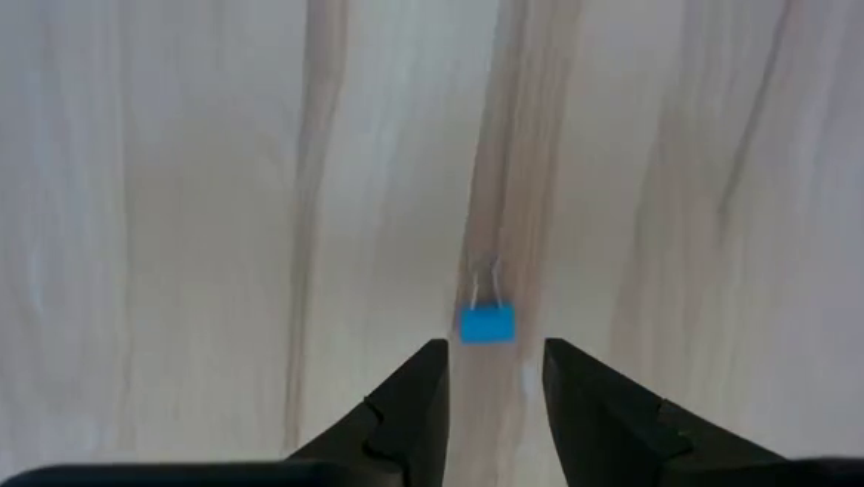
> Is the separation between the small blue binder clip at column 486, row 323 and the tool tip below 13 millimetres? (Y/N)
N
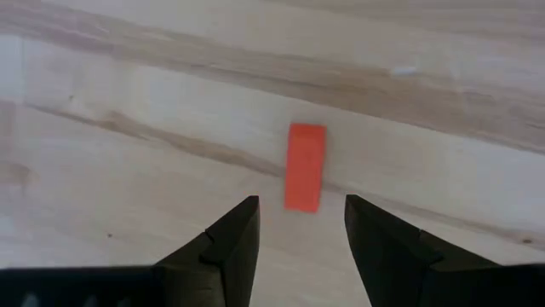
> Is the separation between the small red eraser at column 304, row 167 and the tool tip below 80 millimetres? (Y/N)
Y
